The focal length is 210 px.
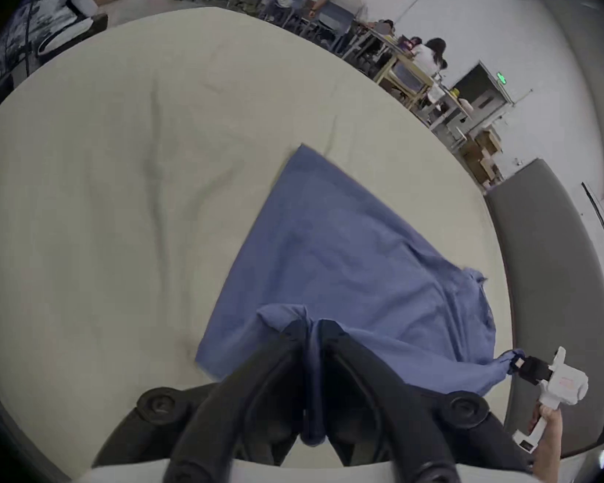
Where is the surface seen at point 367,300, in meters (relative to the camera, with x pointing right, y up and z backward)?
(0.075, -0.069, -0.226)

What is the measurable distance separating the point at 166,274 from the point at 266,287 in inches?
4.05

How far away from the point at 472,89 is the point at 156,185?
7329mm

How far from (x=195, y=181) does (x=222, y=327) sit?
16.6 centimetres

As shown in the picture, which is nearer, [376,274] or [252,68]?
[376,274]

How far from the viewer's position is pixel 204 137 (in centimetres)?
25.2

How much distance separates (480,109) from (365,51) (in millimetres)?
4204

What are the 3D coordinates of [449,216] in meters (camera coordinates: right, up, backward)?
(0.434, 0.072, -0.514)

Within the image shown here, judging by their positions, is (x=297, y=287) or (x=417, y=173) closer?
(x=297, y=287)

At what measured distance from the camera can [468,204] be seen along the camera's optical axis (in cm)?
68.5

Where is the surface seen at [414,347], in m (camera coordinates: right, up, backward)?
(0.138, -0.134, -0.215)

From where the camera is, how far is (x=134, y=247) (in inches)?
6.65

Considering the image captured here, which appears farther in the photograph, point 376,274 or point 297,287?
point 376,274

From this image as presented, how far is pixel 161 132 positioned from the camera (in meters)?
0.22

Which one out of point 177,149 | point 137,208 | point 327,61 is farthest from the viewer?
point 327,61

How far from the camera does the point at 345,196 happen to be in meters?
0.32

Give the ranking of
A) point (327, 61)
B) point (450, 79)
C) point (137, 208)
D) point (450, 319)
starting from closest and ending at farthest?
point (137, 208) → point (450, 319) → point (327, 61) → point (450, 79)

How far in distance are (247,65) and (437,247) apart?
2.061ft

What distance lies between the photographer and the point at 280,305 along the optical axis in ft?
0.67

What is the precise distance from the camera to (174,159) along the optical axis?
22.1cm

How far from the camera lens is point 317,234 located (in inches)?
9.65

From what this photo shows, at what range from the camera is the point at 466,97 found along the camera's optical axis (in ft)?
12.60

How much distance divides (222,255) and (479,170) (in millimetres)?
5750
